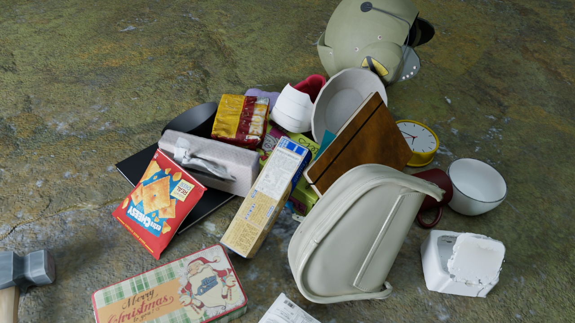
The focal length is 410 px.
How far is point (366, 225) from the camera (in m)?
0.588
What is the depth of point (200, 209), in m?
0.784
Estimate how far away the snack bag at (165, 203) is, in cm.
70.6
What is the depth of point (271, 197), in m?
0.666
